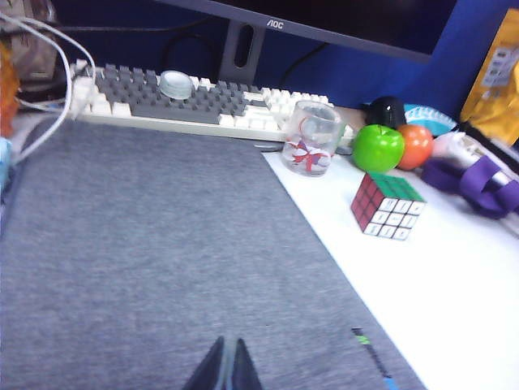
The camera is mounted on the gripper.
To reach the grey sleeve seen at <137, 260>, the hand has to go left.
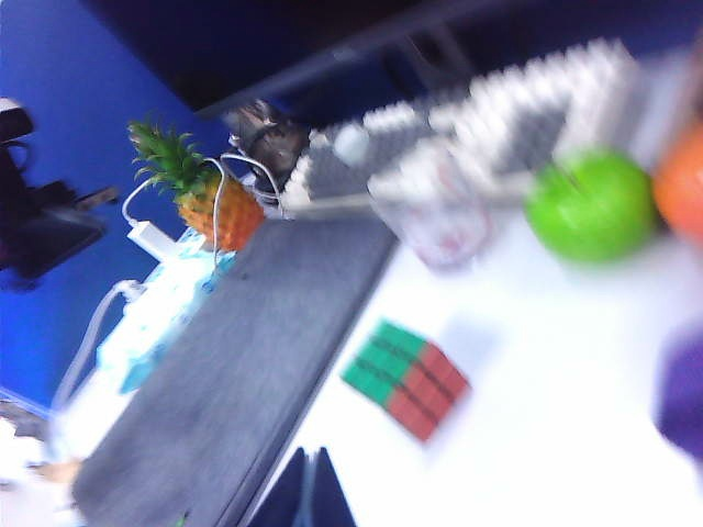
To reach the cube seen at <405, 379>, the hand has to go right.
